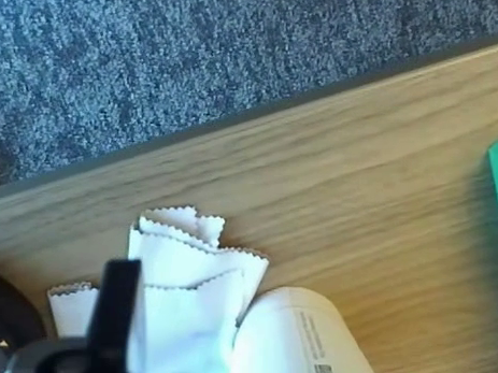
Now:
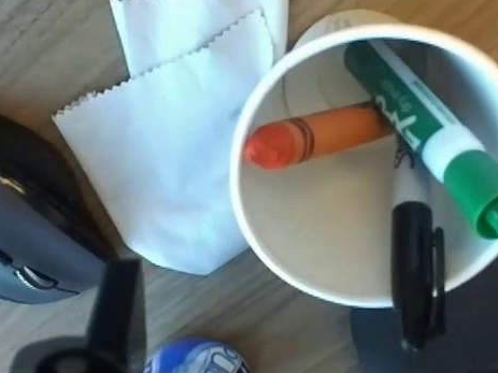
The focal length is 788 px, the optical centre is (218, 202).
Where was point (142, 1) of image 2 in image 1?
[157, 238]
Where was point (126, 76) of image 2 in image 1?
hidden
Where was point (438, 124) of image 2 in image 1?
out of view
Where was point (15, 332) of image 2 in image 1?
out of view
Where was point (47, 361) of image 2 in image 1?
on the gripper
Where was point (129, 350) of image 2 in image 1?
on the gripper
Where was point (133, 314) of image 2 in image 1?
on the gripper
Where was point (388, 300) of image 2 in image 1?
out of view
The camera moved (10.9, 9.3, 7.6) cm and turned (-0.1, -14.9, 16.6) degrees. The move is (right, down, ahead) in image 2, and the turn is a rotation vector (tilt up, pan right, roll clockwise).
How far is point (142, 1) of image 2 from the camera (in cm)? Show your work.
Same point in image 1: (157, 238)
Lens distortion: small
Without the rotation = (157, 238) rotated by (0.1, 14.9, -16.6) degrees = (374, 223)
Disparity in x = 374 - 142 = 232 px
Pixels from centre = 374 - 218 = 156 px
Depth = (focal length × move right - pixels from centre × move ahead) / disparity = (788 × 10.9 - 156 × 7.6) / 232 = (8589.2 - 1185.6) / 232 = 7403.6 / 232 = 31.9 cm
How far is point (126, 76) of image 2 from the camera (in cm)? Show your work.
Same point in image 1: hidden, so can't triangulate
Depth by eye ≈ 34.3 cm
